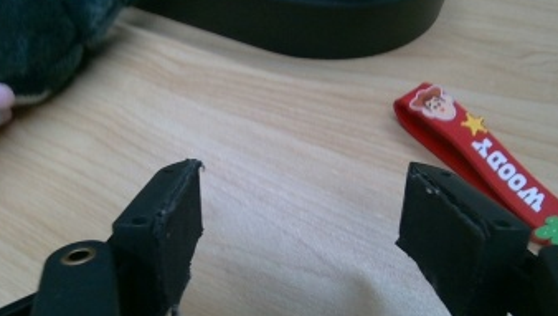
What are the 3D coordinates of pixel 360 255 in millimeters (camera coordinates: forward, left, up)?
(124, -28, -34)

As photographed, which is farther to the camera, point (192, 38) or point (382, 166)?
point (192, 38)

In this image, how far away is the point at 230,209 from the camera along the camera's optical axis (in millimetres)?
134

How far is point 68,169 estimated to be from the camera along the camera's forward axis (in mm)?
144

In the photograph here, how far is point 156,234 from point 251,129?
9.7cm

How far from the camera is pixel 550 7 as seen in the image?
22.0cm

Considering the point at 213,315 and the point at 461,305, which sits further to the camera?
the point at 213,315

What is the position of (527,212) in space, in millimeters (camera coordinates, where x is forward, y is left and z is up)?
(129, -89, -20)

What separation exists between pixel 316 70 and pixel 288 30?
23 millimetres

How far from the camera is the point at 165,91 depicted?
0.172m

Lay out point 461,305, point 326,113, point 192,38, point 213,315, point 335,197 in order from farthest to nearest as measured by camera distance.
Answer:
point 192,38 → point 326,113 → point 335,197 → point 213,315 → point 461,305

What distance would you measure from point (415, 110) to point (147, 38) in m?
0.143

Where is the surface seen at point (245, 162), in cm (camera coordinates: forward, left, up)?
(14.7, 1.4, -0.2)

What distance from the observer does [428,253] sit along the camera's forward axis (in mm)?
85

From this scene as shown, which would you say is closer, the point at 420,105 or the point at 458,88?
the point at 420,105

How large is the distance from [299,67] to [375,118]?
1.89 inches

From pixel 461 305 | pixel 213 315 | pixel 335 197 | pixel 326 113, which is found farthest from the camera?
pixel 326 113

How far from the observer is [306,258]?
0.123 meters

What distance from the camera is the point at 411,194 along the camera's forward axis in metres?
0.093

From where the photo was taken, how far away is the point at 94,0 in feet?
0.547

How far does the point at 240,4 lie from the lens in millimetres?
177

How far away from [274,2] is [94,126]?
0.099 metres

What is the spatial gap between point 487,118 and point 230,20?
13.3cm
